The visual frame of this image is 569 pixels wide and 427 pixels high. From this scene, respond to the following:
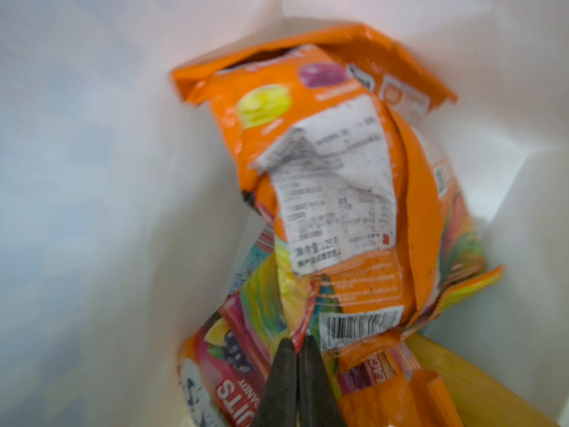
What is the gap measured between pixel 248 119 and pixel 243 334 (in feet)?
0.373

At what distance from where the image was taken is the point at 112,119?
6.8 centimetres

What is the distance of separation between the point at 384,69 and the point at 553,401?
146 mm

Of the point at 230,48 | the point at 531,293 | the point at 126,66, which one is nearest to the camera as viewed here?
the point at 126,66

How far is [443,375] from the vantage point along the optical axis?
111 millimetres

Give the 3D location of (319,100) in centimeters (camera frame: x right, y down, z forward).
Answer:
(1.1, -3.1, 7.0)

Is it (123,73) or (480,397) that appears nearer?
(123,73)

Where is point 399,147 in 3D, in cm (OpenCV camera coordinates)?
(4.0, -2.1, 8.0)

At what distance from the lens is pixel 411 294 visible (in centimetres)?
9.0

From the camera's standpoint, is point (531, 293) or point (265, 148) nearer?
point (265, 148)

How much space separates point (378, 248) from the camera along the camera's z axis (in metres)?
0.085

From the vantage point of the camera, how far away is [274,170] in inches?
2.93

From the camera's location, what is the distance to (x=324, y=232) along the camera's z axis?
0.078m

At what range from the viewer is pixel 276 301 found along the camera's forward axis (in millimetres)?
134

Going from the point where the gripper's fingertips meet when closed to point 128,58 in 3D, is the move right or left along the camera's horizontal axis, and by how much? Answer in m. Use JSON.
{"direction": "left", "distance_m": 0.042}

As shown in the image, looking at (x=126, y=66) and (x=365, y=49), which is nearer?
(x=126, y=66)

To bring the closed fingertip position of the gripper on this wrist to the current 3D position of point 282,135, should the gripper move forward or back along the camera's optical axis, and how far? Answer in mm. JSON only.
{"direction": "back", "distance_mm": 25}

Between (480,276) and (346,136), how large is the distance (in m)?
0.117

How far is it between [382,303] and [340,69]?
0.252 feet

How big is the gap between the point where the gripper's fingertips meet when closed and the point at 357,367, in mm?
29

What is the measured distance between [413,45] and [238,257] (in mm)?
145

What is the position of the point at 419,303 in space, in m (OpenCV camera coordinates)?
(0.053, 0.033, 0.090)

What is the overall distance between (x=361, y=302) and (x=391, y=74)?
0.087 metres

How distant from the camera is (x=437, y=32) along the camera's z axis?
8.1 centimetres

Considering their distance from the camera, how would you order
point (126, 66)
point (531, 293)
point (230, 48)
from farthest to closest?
point (531, 293)
point (230, 48)
point (126, 66)

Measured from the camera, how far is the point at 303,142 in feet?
0.236

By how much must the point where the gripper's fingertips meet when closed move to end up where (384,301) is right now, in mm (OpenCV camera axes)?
(34, -19, -8)
